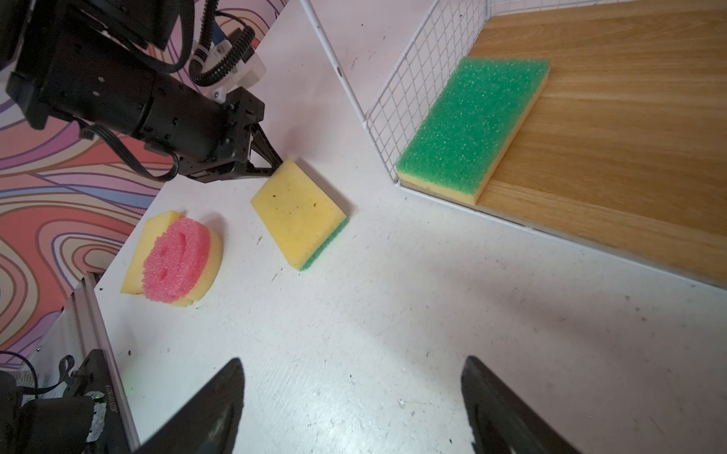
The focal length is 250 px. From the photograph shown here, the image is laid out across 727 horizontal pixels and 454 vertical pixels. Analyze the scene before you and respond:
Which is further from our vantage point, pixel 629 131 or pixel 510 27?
pixel 510 27

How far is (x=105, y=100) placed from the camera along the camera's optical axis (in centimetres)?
17.9

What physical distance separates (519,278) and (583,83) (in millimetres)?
148

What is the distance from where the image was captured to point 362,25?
39.4 centimetres

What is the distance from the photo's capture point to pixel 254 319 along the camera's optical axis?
0.26 metres

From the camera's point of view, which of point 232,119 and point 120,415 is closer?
point 232,119

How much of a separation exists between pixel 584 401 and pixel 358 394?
13.6 cm

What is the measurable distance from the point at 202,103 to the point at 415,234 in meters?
0.22

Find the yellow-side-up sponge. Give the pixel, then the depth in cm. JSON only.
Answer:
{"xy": [299, 208], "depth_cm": 26.9}

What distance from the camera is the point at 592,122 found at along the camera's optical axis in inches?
7.02

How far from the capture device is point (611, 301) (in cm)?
14.8

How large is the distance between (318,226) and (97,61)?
19.1cm

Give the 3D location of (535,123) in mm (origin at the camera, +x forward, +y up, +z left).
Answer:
(197, 74, -144)

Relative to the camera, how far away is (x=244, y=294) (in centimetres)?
28.5

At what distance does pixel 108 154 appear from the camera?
0.46 metres

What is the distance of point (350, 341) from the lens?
0.687 feet

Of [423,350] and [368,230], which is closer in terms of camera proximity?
[423,350]

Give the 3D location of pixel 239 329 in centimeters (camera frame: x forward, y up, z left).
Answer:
(26.9, -10.2, 11.8)
